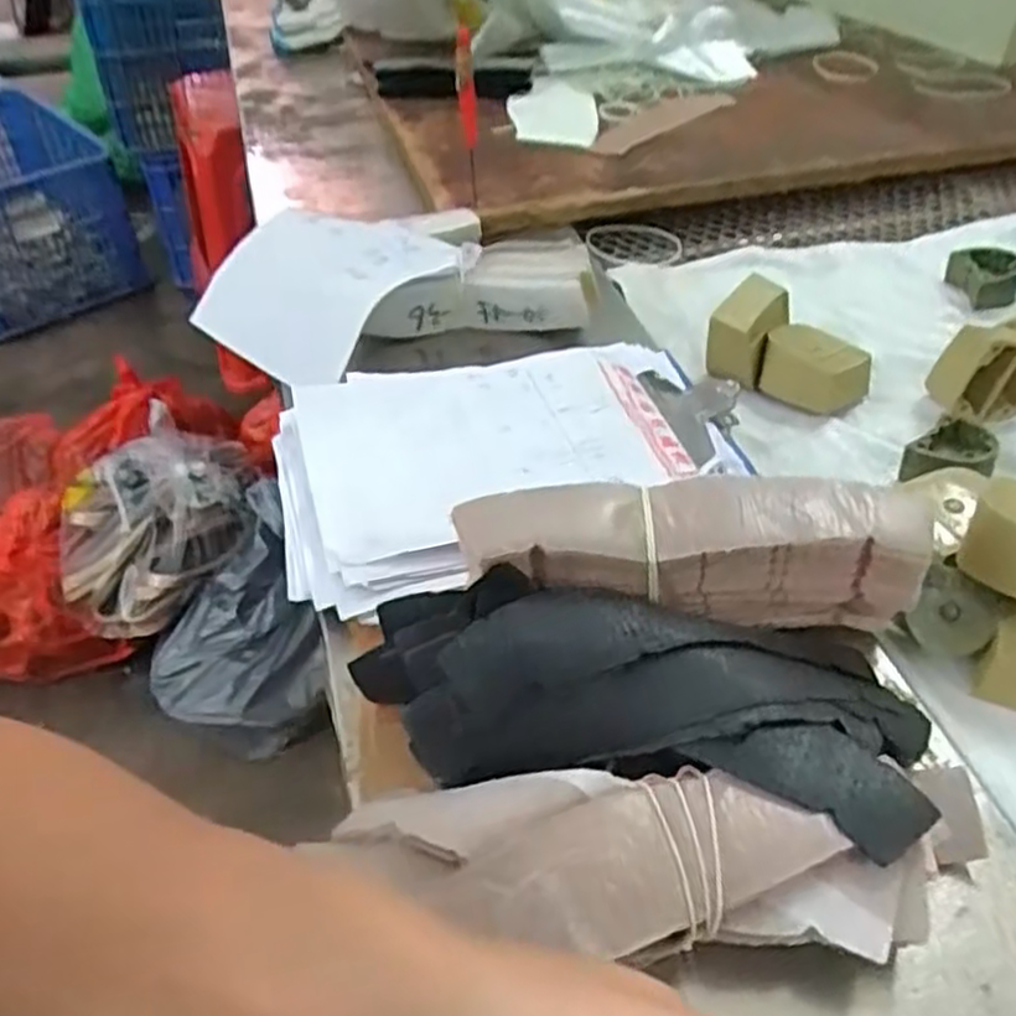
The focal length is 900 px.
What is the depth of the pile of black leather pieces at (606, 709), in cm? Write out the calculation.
Endpoints: (359, 656), (921, 758)
Actual span ≈ 21.5 cm
Apparent span = sqrt((921 - 359)^2 + (758 - 656)^2) = 571 px
Distance from the camera = focal length * actual span / apparent span = 900 * 21.5 / 571 = 33.9 cm
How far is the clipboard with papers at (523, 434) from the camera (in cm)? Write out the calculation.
Endpoints: (289, 597), (741, 457)
Actual span ≈ 25.1 cm
Apparent span = sqrt((741 - 289)^2 + (597 - 457)^2) = 473 px
Distance from the camera = focal length * actual span / apparent span = 900 * 25.1 / 473 = 47.8 cm
